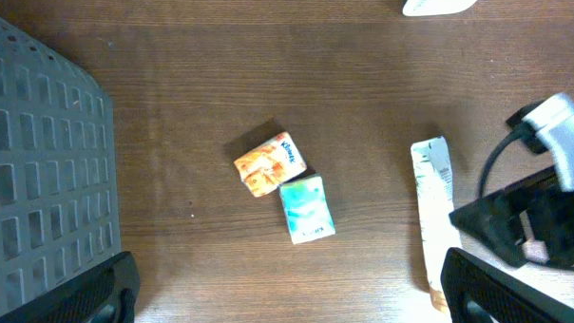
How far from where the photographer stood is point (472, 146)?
0.40m

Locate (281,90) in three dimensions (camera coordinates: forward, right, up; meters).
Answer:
(0.395, -0.006, 0.091)

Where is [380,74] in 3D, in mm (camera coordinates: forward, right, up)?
(396, 122, 113)

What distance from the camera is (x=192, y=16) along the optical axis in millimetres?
390

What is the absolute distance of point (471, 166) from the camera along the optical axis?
0.40 metres

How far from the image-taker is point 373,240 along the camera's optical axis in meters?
0.40

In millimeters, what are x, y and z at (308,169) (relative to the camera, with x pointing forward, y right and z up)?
(399, 28, -10)

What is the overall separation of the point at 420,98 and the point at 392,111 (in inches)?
1.60

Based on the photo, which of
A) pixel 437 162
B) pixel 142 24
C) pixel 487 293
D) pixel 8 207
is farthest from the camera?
pixel 142 24

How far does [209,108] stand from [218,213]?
0.440 ft

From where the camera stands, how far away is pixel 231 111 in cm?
39.5

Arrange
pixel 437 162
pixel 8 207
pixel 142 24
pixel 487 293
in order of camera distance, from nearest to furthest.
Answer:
pixel 487 293 → pixel 8 207 → pixel 437 162 → pixel 142 24

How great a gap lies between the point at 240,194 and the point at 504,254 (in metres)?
0.28

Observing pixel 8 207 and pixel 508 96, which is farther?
pixel 508 96

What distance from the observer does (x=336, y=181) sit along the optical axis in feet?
1.31

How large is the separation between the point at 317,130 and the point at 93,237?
0.921ft

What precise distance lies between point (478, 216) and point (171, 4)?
1.379 ft

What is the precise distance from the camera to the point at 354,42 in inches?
15.52

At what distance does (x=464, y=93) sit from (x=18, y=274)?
1.596 feet

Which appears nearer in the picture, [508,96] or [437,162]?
[437,162]

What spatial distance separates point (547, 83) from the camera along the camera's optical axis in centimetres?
39.9

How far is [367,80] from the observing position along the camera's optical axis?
39.6 centimetres
